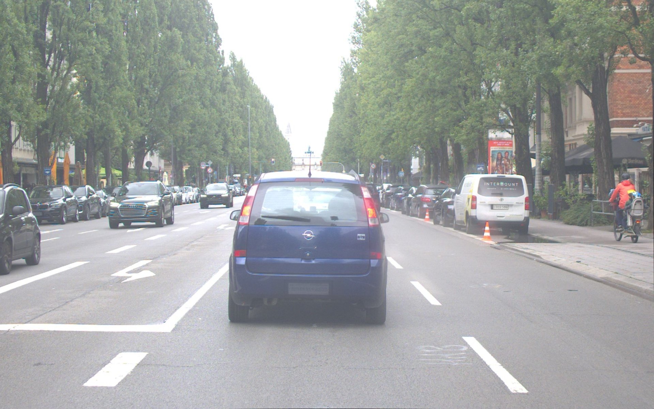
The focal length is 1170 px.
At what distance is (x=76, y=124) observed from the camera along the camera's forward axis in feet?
234

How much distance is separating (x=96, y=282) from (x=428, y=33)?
53936mm

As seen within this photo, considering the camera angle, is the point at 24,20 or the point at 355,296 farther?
the point at 24,20

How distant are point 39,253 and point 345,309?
10.6 meters

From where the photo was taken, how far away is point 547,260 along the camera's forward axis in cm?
2375

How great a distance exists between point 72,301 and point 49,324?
2570mm

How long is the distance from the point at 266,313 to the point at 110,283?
19.6 ft

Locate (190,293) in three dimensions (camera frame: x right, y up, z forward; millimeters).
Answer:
(-1809, -1249, 15778)

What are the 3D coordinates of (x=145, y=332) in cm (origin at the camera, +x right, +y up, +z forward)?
(-179, -131, 1168)

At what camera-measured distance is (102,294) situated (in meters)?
15.4

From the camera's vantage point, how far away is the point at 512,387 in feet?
29.3

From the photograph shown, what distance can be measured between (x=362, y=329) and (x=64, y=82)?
61.8 metres

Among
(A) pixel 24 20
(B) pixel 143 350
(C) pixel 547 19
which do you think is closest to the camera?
(B) pixel 143 350

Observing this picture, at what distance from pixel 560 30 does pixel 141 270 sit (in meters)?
24.6

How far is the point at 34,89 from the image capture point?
61.7 m

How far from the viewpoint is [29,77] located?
63984mm

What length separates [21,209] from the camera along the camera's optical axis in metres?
20.1

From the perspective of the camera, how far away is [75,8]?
69163 mm

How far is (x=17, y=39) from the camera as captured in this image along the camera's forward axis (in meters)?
53.5

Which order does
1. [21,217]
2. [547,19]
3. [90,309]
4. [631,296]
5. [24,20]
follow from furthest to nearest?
[24,20] > [547,19] > [21,217] > [631,296] > [90,309]

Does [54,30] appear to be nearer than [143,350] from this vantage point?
No

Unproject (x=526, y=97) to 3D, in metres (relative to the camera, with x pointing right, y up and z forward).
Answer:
(9.59, 4.83, 55.43)
